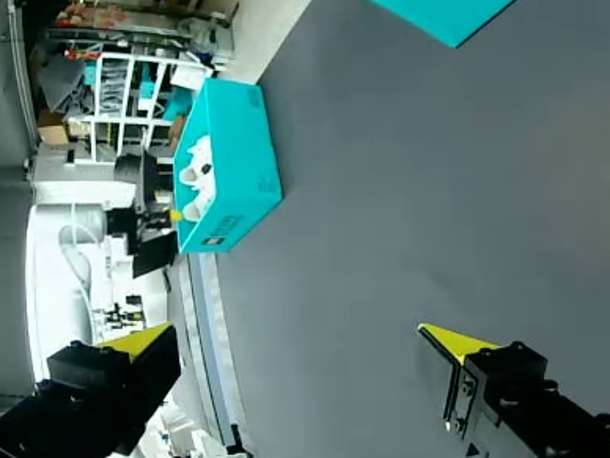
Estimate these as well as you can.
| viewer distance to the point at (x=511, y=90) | 263 mm. |
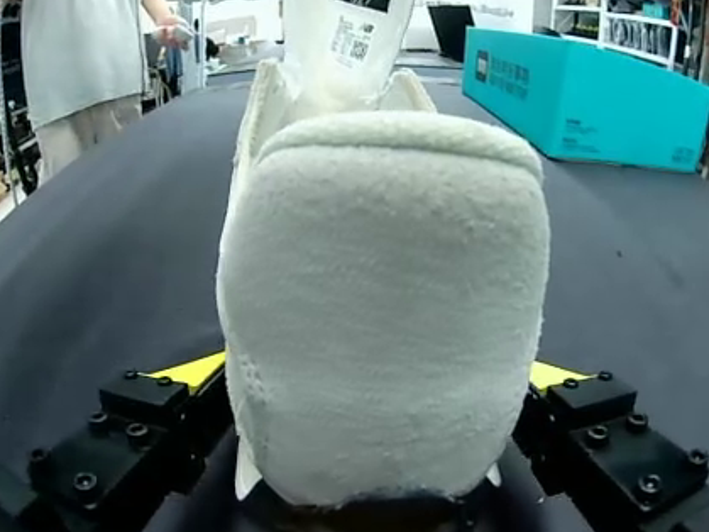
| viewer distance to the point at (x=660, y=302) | 165 mm. |
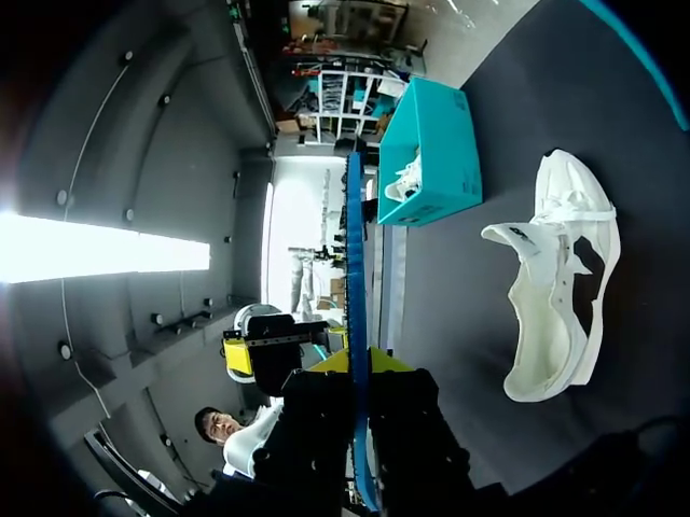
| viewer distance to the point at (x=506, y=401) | 280 mm. |
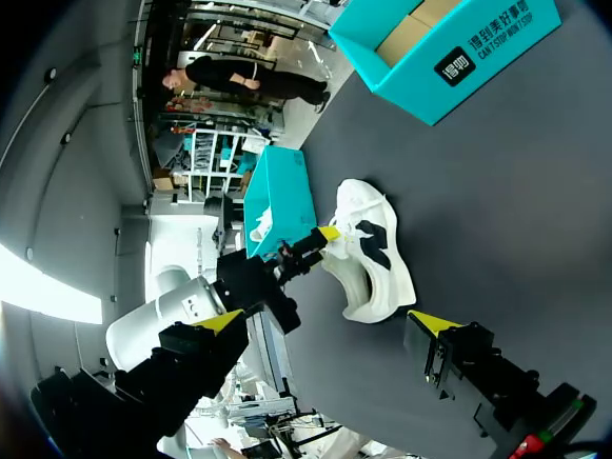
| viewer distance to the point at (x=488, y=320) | 212 mm. |
